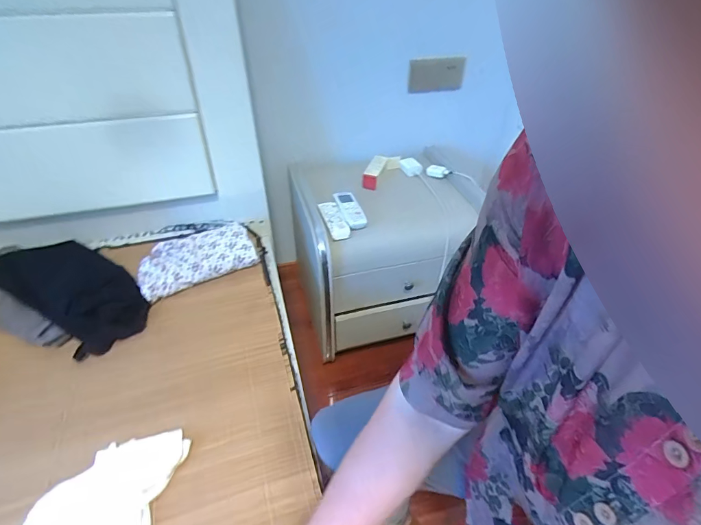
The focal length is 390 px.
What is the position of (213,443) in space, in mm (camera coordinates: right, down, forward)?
(-209, 278, 596)

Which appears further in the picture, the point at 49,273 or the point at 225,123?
the point at 225,123

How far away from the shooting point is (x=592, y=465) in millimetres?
240

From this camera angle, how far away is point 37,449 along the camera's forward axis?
0.593 metres

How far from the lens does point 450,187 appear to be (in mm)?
1114

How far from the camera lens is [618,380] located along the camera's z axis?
0.737 ft

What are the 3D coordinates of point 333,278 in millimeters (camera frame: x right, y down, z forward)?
(-43, 40, 958)

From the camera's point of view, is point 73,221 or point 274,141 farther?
point 274,141

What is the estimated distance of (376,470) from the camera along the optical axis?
356mm

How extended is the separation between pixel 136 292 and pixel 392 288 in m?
0.606

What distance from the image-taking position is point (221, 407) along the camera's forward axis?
64.4cm

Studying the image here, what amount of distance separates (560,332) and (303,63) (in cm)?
108.2

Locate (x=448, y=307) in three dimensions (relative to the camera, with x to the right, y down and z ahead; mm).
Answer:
(81, 37, 319)

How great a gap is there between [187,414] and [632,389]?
2.025 ft

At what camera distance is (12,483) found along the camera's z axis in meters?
0.556

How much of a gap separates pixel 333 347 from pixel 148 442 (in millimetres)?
592

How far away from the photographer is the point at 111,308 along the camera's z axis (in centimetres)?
77.8

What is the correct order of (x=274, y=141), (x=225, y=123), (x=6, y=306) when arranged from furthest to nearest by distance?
(x=274, y=141) → (x=225, y=123) → (x=6, y=306)

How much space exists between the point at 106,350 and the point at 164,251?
0.239 m

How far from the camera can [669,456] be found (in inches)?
7.97

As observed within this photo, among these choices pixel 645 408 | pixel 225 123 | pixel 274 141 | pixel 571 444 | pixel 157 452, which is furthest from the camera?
pixel 274 141

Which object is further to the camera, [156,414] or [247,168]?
[247,168]

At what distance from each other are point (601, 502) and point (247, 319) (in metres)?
0.657
